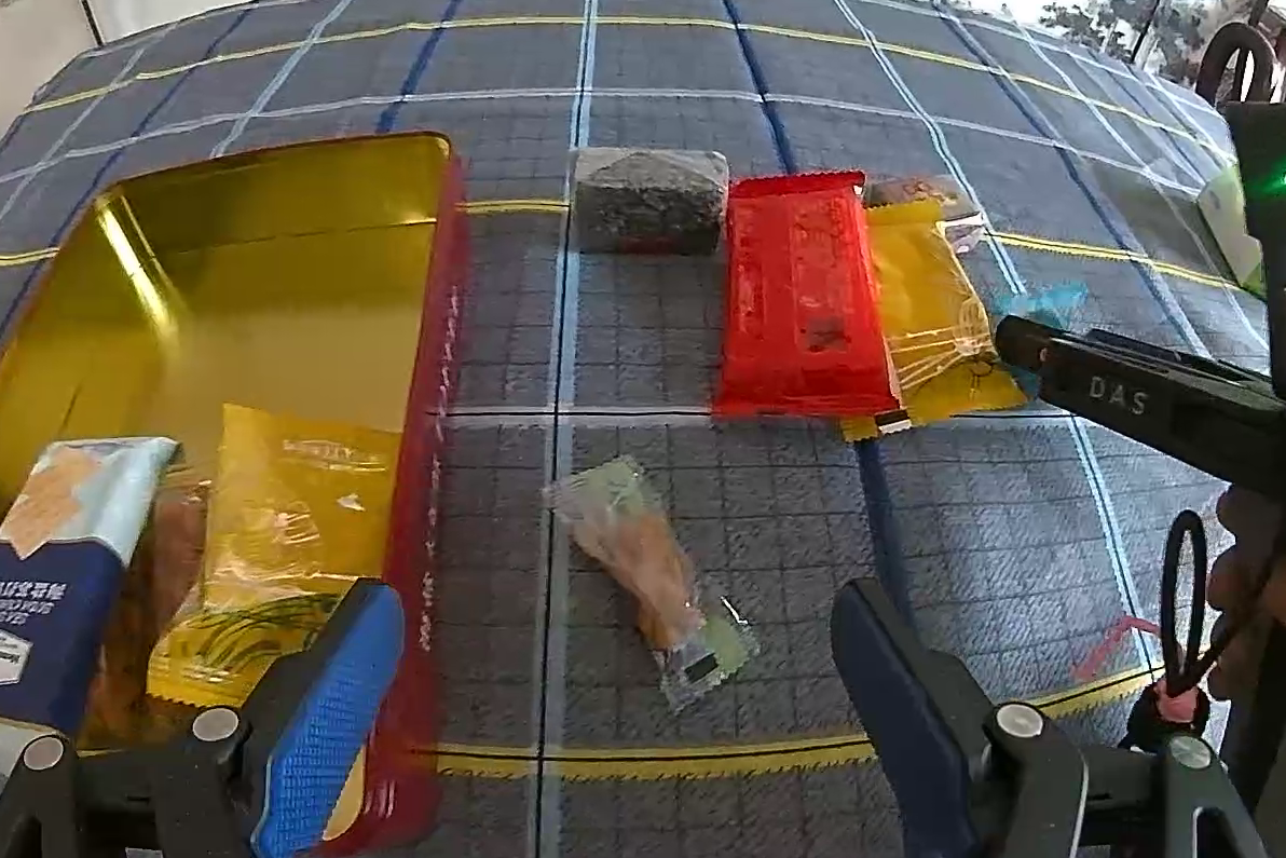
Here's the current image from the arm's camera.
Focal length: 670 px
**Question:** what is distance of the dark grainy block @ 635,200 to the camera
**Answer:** 24.3 cm

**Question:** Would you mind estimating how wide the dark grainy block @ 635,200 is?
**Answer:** 5.8 cm

